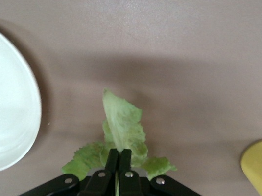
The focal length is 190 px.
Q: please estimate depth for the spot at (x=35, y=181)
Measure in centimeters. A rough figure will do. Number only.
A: 28
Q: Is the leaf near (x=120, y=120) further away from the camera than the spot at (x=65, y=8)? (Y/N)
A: N
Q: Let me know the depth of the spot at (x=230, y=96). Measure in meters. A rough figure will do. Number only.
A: 0.22
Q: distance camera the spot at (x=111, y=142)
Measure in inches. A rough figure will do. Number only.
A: 7
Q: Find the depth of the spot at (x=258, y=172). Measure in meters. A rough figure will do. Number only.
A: 0.22
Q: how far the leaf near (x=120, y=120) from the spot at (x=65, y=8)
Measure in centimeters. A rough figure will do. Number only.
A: 14
